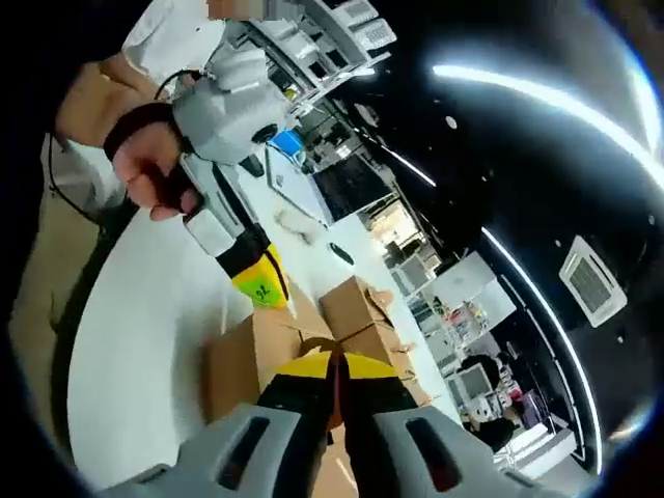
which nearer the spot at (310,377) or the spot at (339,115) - The spot at (310,377)
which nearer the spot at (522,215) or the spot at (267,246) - The spot at (267,246)
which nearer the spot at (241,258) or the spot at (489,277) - The spot at (241,258)
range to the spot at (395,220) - 539 cm
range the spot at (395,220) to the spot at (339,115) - 321 cm
